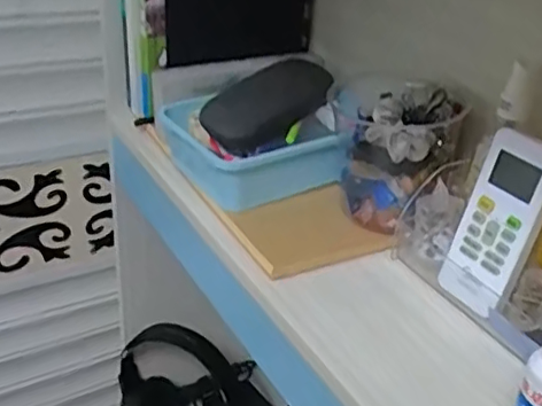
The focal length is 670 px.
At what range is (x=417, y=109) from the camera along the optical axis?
547 millimetres

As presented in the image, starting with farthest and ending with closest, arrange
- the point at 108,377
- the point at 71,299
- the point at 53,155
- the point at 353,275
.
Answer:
1. the point at 108,377
2. the point at 71,299
3. the point at 53,155
4. the point at 353,275

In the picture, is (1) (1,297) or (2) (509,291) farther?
(1) (1,297)

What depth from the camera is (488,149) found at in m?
0.477

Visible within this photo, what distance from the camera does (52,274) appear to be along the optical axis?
1025 millimetres

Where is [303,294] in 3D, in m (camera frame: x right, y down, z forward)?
(0.026, 0.073, 0.540)

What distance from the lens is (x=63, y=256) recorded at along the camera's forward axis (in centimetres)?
101.7

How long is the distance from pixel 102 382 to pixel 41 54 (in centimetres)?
61.7

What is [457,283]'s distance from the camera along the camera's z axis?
49.9 cm

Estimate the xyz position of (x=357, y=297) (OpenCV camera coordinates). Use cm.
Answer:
(7.1, 7.8, 55.0)

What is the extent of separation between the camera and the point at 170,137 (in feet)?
2.118

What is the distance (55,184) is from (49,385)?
1.351 feet

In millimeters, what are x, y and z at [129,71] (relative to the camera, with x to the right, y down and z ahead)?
(-145, -134, 696)

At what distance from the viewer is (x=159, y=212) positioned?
99.0 cm

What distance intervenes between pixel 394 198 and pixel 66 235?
60.9 centimetres

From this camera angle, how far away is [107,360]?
1174 mm

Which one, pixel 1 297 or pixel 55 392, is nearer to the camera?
pixel 1 297

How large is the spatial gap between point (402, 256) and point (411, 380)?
4.03 inches

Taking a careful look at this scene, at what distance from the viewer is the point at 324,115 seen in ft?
2.211

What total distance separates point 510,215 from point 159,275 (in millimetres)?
728

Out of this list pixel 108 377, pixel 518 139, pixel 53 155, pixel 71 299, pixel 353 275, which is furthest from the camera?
pixel 108 377

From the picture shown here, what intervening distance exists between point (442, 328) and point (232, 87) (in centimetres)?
28.4

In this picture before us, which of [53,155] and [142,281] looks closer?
[53,155]
